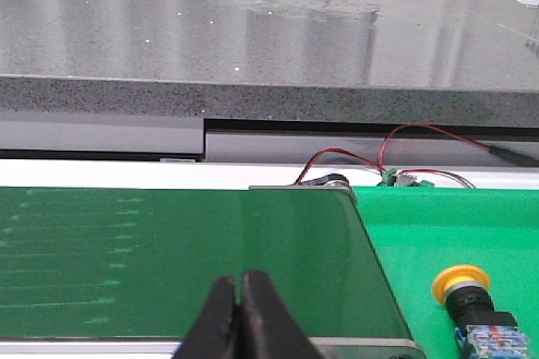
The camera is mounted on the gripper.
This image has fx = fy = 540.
Camera's-eye view: which sideways move, right or left, would carry the gripper clear of the button at pixel (x=480, y=324)? Left
If a tag for the gripper must sit beside it facing the button at pixel (x=480, y=324), should it go on the gripper's right or left side? Right
If the image were displayed upside down on a monitor, which of the button at pixel (x=480, y=324) or the green belt at pixel (x=142, y=259) would a viewer see further up the screen? The button
In the camera image, which side of the green belt at pixel (x=142, y=259), right or left, is the one farther from the gripper? Left
